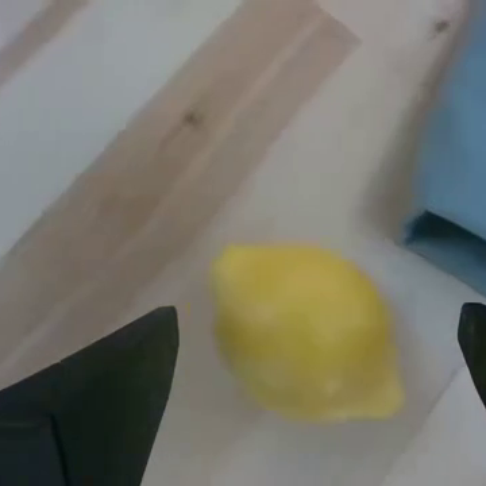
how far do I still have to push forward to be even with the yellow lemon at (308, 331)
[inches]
0.3 in
